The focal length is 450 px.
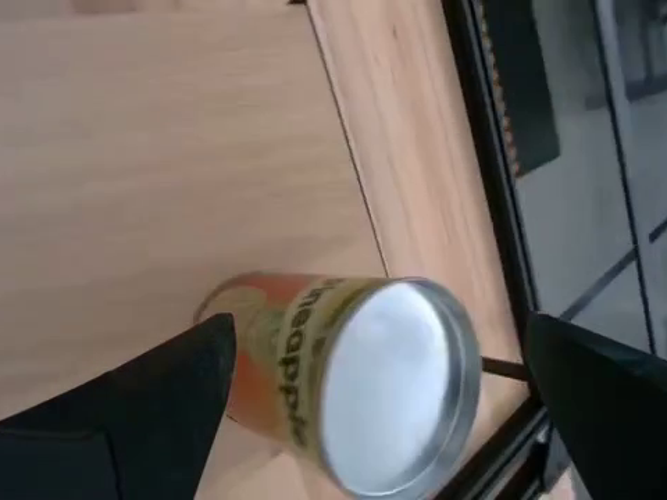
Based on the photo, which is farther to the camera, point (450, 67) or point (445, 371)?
point (450, 67)

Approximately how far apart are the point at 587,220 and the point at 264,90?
255.7 centimetres

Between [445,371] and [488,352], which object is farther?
[488,352]

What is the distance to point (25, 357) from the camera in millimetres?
160

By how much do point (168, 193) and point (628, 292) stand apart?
3148mm

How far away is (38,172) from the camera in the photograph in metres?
0.164

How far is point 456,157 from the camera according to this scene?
0.376 m

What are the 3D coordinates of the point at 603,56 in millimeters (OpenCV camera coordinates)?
(1530, -1096, 2492)

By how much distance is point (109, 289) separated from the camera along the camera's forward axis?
0.176 metres

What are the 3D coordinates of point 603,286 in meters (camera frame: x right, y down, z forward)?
(1.524, 0.207, 2.476)

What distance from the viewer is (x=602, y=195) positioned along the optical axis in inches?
97.44

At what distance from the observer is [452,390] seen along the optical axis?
0.475ft

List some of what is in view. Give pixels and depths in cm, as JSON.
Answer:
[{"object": "Pineapple can", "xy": [349, 370], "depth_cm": 12.1}]

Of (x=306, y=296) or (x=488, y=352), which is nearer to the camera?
(x=306, y=296)

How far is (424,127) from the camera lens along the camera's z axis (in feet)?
1.158

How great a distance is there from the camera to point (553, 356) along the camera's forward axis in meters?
0.094

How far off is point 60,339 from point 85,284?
0.071 ft

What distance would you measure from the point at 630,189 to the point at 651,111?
64.1 centimetres
